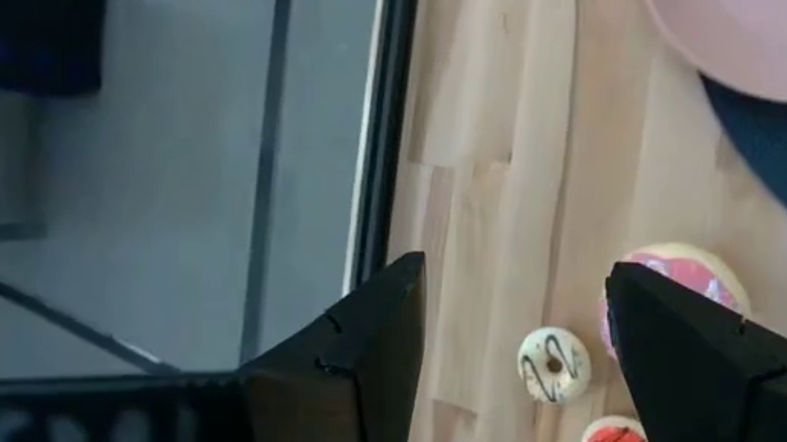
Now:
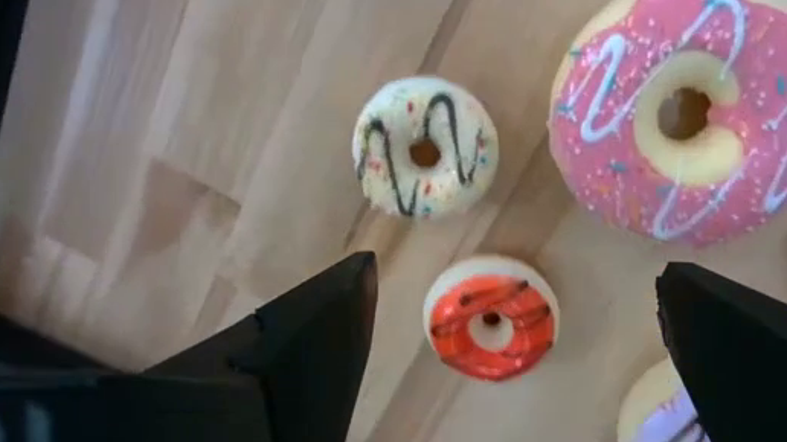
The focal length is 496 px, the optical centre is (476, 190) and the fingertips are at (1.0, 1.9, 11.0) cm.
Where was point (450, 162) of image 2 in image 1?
[565, 368]
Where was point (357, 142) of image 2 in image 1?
[520, 368]
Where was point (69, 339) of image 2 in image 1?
out of view
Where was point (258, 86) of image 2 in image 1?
[472, 349]
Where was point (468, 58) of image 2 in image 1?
[562, 311]
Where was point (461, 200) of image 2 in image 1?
[576, 387]
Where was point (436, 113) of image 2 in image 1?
[550, 345]
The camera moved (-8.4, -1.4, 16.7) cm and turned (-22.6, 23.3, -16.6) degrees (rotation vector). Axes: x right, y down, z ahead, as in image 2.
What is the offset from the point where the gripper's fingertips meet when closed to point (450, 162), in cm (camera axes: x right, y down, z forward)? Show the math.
Match in image 1: (565, 368)
Lens distortion: small
Corrected for the turn = (565, 368) rotated by (22.6, -23.3, 16.6) degrees = (336, 155)
Parallax in x = 336 - 450 = -114 px
Pixels from centre = 336 - 476 = -140 px
Depth = (focal length * move right - pixels from centre * move ahead) / parallax = (496 * (-8.4) - (-140) * 16.7) / (-114) = (-4166.4 - (-2338)) / (-114) = -1828.4 / (-114) = 16.0 cm
Right of the camera = (x - centre x) * depth / focal length = (450 - 476) * 16.0 / 496 = -0.8 cm
Down from the camera = (y - centre y) * depth / focal length = (162 - 190) * 16.0 / 496 = -0.9 cm
Offset = (right, down, depth) - fingertips = (-0.8, -0.9, 16.0) - (1.0, 1.9, 11.0) = (-1.8, -2.8, 5.0) cm
Is that point where the fingertips would close? no
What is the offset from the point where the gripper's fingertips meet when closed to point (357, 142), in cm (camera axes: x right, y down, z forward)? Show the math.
Match in image 1: (520, 368)
Lens distortion: small
Corrected for the turn = (520, 368) rotated by (22.6, -23.3, 16.6) degrees = (291, 145)
Parallax in x = 291 - 357 = -66 px
Pixels from centre = 291 - 476 = -185 px
Depth = (focal length * move right - pixels from centre * move ahead) / parallax = (496 * (-8.4) - (-185) * 16.7) / (-66) = (-4166.4 - (-3089.5)) / (-66) = -1076.9 / (-66) = 16.3 cm
Right of the camera = (x - centre x) * depth / focal length = (357 - 476) * 16.3 / 496 = -3.9 cm
Down from the camera = (y - centre y) * depth / focal length = (142 - 190) * 16.3 / 496 = -1.6 cm
Offset = (right, down, depth) - fingertips = (-3.9, -1.6, 16.3) - (1.0, 1.9, 11.0) = (-4.9, -3.5, 5.3) cm
Is that point where the fingertips would close? no
